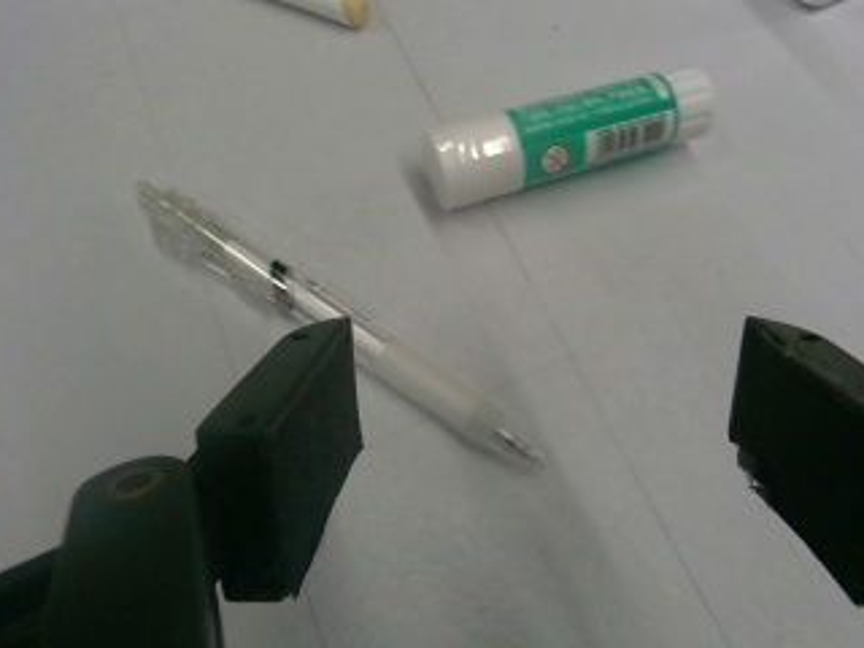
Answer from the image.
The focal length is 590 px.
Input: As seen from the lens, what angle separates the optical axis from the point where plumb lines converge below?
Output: about 22°
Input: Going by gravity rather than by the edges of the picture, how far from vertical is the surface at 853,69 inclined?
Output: about 90°
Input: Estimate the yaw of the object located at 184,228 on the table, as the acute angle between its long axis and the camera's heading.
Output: about 52°
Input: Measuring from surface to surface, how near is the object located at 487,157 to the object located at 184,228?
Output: about 41 mm
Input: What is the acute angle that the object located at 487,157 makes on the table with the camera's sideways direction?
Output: about 19°
